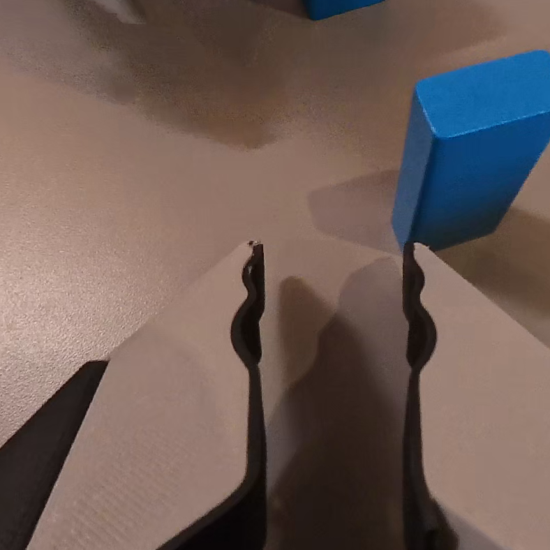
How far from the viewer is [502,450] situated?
0.073 meters

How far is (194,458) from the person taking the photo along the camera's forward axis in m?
0.077

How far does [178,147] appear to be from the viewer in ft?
0.611

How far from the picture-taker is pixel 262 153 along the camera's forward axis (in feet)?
0.596

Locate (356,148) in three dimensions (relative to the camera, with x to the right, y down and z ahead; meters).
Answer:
(0.028, -0.040, 0.179)

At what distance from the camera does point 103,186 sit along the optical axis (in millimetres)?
184

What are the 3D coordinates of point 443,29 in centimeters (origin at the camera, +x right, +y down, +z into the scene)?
(6.0, -8.4, 19.1)

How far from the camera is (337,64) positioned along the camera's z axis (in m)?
0.191

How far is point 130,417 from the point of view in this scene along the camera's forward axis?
85 millimetres

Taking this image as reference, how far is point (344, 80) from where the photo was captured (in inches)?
7.41

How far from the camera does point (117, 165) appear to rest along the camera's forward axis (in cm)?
18.7
